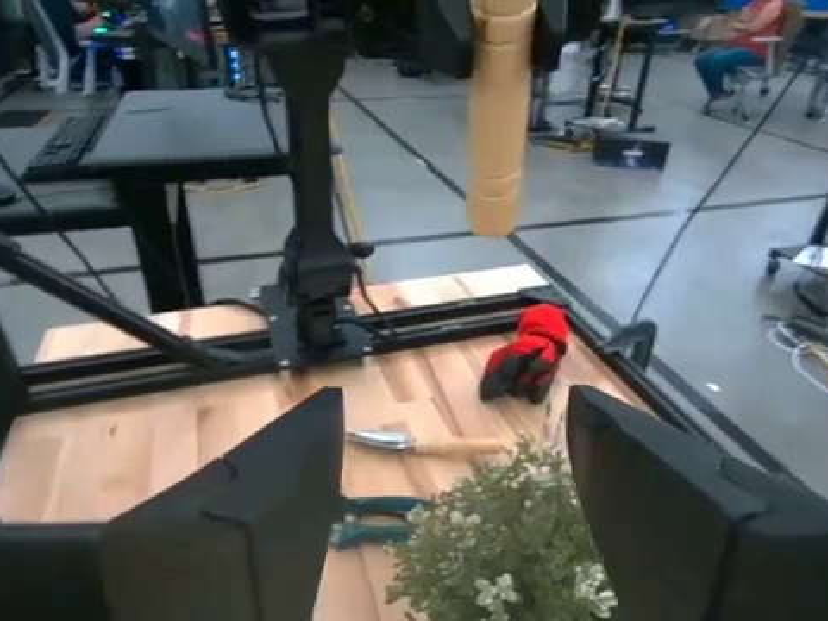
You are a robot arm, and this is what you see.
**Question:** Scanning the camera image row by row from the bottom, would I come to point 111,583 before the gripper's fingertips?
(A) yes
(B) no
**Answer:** (A) yes

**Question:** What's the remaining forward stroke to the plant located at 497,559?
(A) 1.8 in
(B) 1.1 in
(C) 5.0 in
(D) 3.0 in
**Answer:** (C) 5.0 in

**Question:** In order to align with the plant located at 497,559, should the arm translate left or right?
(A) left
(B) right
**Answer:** (B) right

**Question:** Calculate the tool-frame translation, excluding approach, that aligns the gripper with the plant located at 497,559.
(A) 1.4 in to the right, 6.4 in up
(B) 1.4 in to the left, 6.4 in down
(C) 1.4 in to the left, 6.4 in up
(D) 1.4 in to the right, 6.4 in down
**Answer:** (D) 1.4 in to the right, 6.4 in down

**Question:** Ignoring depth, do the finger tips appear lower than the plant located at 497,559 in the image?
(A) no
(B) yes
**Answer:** (A) no

